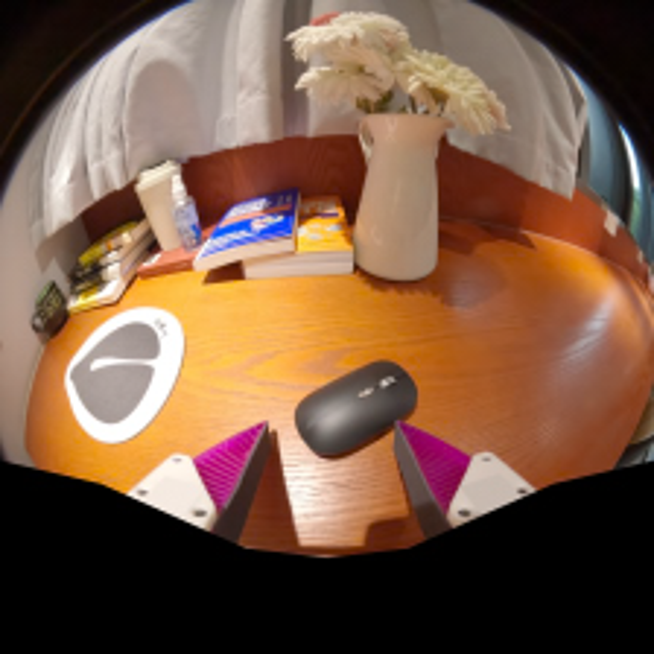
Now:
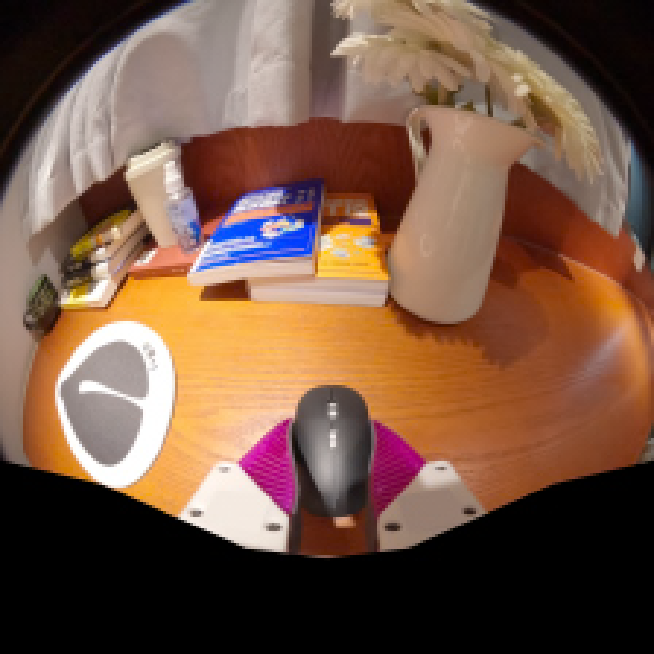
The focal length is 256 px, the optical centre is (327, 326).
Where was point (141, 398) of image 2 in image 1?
[153, 359]
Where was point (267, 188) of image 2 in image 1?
[252, 198]
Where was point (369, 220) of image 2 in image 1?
[337, 213]
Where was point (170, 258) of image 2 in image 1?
[175, 256]
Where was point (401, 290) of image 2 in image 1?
[364, 258]
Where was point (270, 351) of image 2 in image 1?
[263, 311]
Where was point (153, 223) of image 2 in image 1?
[159, 229]
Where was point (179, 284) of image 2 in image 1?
[183, 277]
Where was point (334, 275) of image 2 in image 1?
[309, 250]
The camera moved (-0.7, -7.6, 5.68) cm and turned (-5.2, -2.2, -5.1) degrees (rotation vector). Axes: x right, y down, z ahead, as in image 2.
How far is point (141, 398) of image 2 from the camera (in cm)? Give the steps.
Match in image 1: (153, 359)
Lens distortion: too large to triangulate
Depth by eye ≈ 20.2 cm
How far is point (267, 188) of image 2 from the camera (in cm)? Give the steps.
Match in image 1: (252, 198)
Lens distortion: too large to triangulate
Depth by eye ≈ 37.0 cm
